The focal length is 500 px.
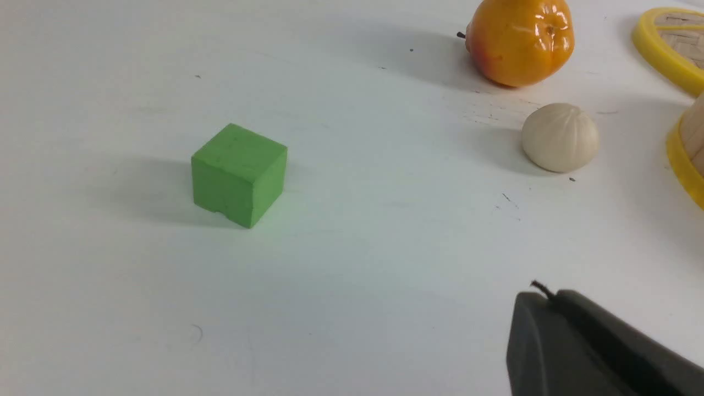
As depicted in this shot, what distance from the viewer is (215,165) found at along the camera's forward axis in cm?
23.7

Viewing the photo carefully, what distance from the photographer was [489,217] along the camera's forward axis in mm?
298

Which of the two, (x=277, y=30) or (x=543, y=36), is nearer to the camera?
(x=543, y=36)

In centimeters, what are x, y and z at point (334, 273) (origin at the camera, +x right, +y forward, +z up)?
(-1.0, 24.8, -3.4)

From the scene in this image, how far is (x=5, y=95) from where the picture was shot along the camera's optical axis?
294 mm

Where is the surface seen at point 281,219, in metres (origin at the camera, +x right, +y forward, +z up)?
(-0.039, 0.266, -0.008)

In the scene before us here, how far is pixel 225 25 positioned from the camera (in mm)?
399

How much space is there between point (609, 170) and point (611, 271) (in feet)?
0.346

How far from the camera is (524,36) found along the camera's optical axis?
36.8 cm

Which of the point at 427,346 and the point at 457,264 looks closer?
the point at 427,346

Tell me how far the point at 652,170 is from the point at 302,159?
0.862 feet

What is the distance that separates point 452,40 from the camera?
0.460 meters

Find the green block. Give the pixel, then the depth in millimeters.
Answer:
[239, 175], 236 millimeters

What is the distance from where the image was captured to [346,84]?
37.3 centimetres

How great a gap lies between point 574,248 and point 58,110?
1.031 ft

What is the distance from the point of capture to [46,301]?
0.681 ft

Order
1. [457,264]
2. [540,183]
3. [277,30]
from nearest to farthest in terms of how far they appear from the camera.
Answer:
[457,264] < [540,183] < [277,30]

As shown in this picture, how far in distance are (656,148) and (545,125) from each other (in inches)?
5.14
